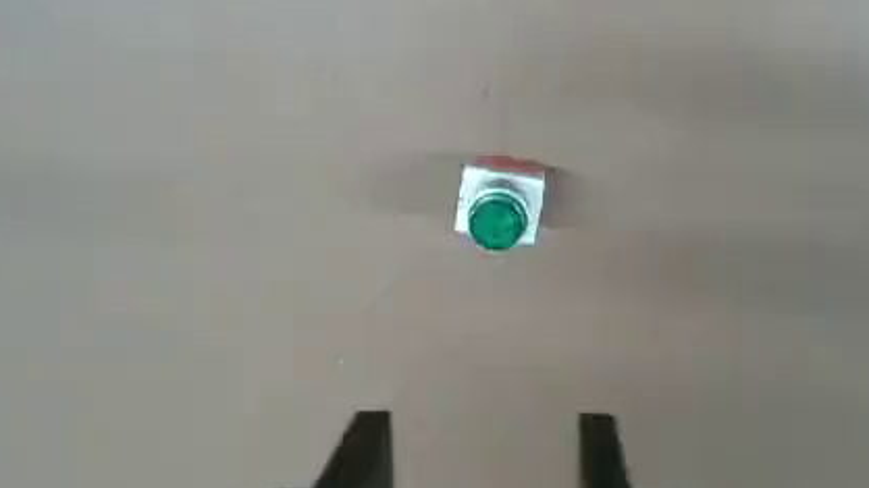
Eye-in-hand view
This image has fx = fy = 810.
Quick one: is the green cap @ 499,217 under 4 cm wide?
Yes
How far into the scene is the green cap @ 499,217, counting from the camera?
333 mm
